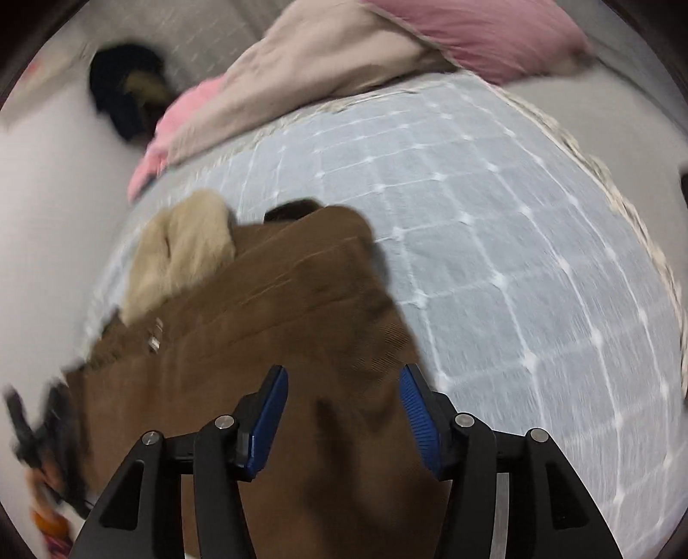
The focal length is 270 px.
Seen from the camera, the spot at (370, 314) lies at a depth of 17.6 cm.
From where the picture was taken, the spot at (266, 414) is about 8.3 cm away.
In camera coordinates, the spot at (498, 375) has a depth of 16.3 cm.
